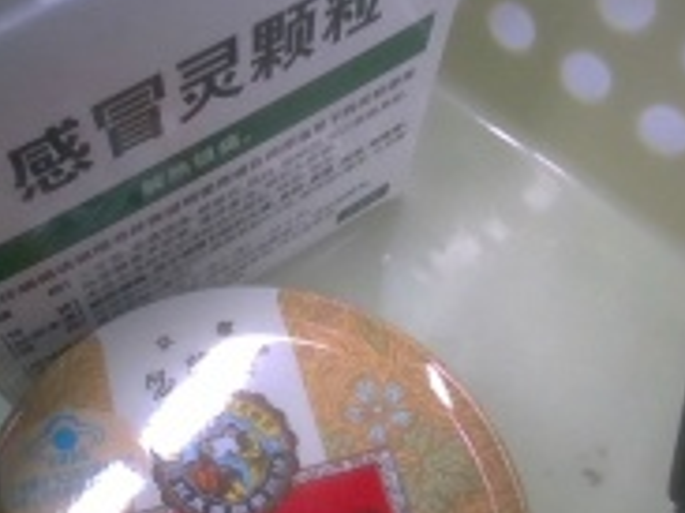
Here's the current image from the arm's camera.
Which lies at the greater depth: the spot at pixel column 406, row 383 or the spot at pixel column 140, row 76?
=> spot at pixel column 406, row 383
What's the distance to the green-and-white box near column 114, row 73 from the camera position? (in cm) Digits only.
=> 7.8
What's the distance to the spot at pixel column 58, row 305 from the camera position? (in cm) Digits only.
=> 10.3
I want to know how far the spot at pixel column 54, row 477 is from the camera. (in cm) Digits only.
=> 9.7
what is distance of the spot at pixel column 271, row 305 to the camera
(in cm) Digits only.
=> 11.0
